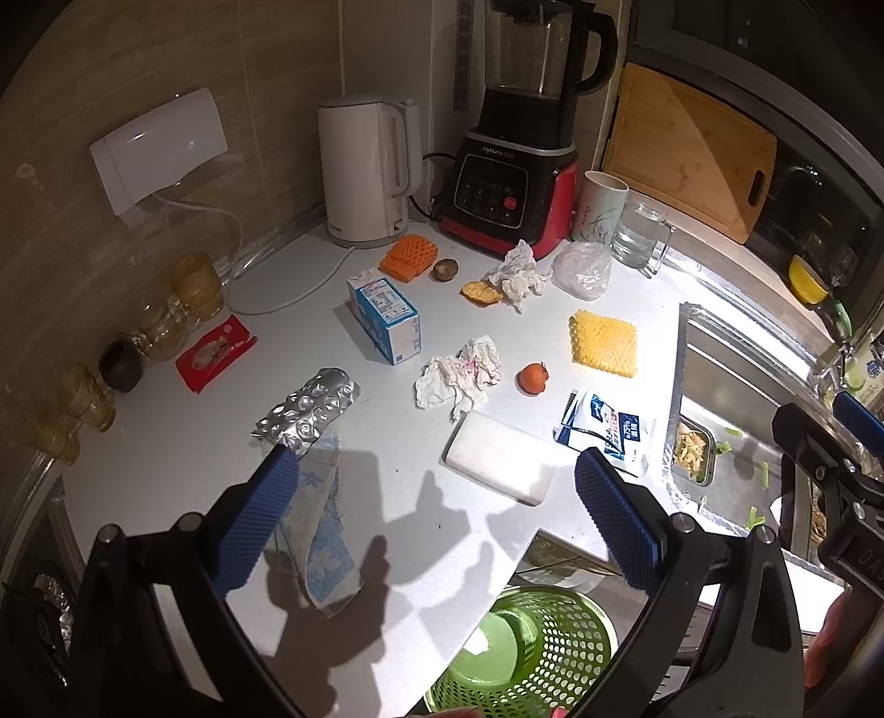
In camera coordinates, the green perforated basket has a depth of 18 inches.
